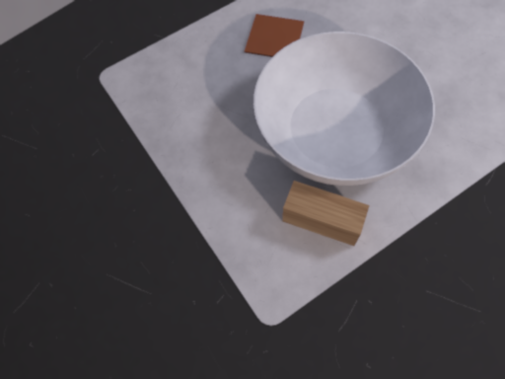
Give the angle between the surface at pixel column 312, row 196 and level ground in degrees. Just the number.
0
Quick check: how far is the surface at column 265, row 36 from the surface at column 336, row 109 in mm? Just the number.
160
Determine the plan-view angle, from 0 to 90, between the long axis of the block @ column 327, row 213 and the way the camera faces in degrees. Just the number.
64
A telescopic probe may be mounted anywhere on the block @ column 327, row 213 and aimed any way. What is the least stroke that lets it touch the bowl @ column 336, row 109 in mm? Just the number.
7
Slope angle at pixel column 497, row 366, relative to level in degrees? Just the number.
0
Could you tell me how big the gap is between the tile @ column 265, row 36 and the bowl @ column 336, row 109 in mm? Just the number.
40
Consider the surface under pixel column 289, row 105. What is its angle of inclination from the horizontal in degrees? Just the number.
30
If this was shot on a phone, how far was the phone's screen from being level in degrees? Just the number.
25
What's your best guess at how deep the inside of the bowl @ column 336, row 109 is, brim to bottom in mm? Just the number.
57
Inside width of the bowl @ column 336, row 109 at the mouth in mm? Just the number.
206
